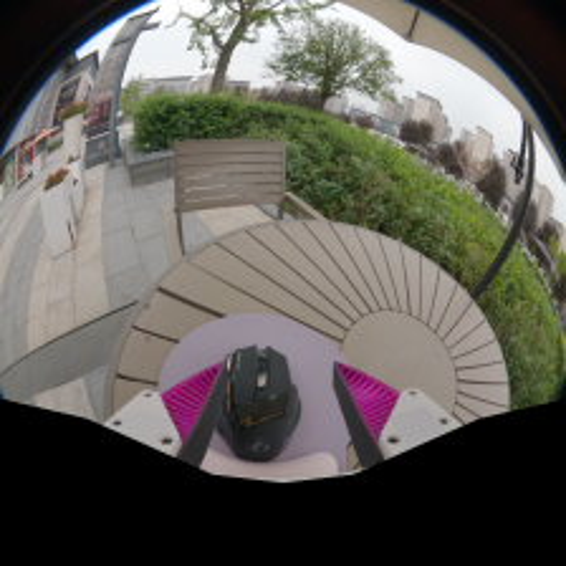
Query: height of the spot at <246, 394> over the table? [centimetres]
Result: It's 5.1 cm up.
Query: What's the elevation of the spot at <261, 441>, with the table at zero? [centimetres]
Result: It's 3.9 cm up.
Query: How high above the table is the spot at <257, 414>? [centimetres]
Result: It's 4.9 cm up.
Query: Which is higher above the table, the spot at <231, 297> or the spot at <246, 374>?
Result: The spot at <246, 374> is higher.
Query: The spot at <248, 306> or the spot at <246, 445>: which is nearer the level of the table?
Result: The spot at <248, 306> is lower.
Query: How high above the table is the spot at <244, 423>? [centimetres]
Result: It's 4.5 cm up.
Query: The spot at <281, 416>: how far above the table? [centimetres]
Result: Its height is 4.4 cm.
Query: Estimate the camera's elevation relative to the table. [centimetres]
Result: The camera is at 24.5 cm.
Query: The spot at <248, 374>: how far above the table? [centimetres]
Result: Its height is 4.8 cm.
